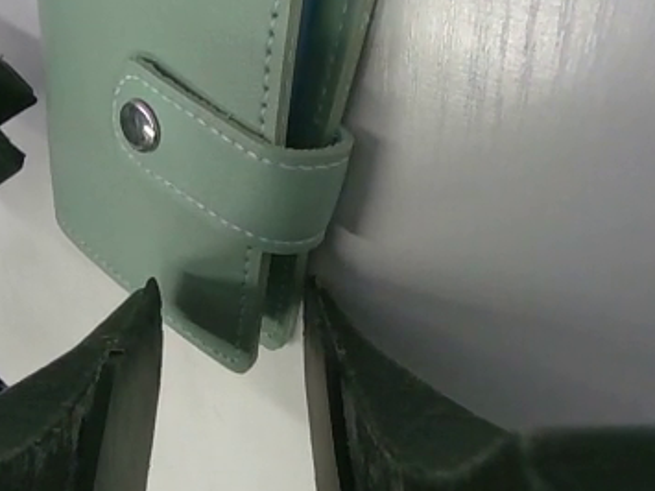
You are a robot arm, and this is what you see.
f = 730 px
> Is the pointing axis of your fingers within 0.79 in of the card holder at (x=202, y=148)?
no
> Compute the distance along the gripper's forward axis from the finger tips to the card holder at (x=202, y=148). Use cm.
Roughly 0.5 cm.
